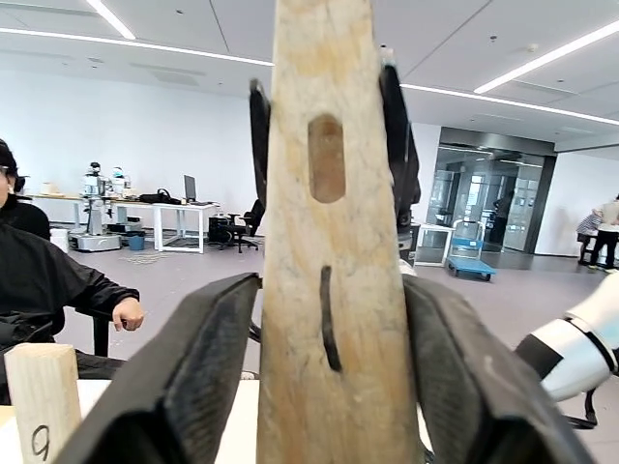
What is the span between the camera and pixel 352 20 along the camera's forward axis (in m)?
0.101

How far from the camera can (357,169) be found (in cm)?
8.7

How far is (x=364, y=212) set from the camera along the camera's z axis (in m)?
0.084

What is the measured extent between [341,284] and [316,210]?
0.023 metres

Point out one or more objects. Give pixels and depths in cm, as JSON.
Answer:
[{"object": "slotted leg", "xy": [326, 242], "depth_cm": 8.3}]

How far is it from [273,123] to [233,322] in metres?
0.063

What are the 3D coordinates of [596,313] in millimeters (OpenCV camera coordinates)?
(279, 59, 292)

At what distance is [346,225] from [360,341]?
32 mm

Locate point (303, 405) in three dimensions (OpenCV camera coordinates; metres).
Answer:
(-0.004, 0.039, 0.075)

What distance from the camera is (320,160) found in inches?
3.67

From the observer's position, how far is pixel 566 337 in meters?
0.294

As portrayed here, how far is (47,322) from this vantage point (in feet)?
2.731

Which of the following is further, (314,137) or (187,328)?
(314,137)

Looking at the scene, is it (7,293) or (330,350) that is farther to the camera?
(7,293)

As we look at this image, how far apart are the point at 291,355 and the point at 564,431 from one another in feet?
0.186

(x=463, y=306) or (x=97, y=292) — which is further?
(x=97, y=292)

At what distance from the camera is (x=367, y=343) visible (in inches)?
3.02

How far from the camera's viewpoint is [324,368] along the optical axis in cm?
7.7
